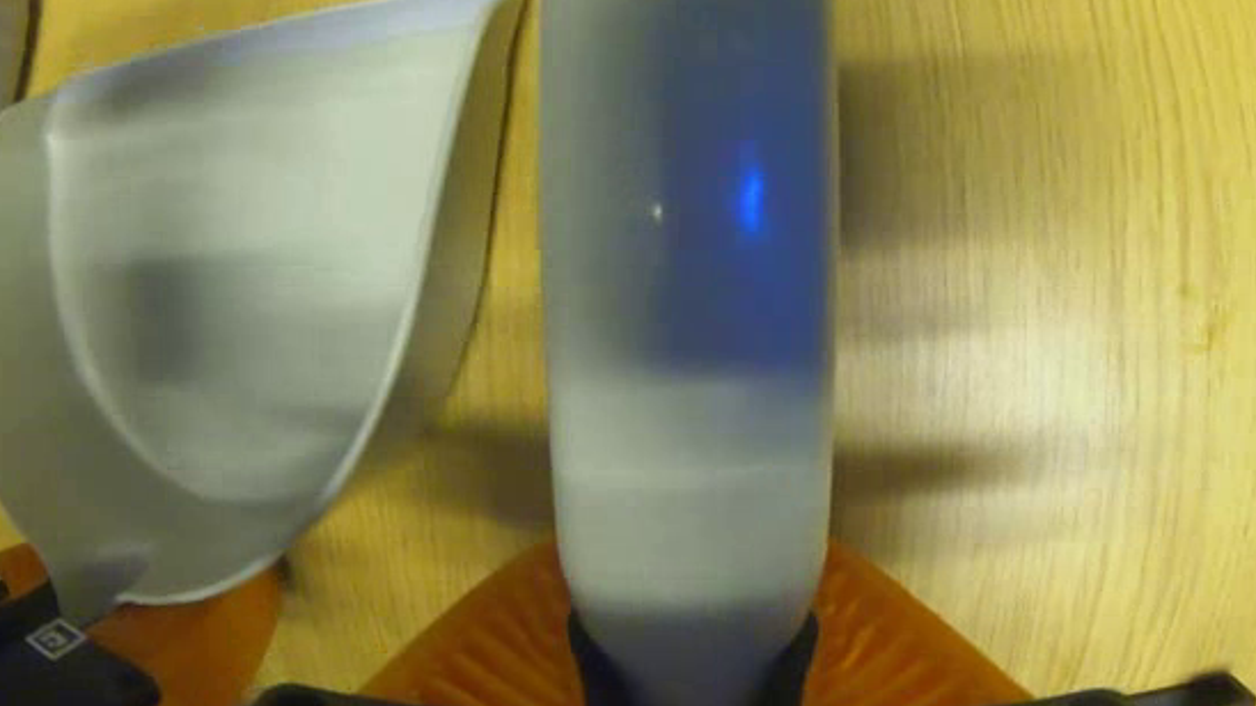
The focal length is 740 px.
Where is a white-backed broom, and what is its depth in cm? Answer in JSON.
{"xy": [686, 209], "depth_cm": 8.2}
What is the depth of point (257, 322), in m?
0.208
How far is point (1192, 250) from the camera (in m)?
0.162
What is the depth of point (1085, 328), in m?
0.167
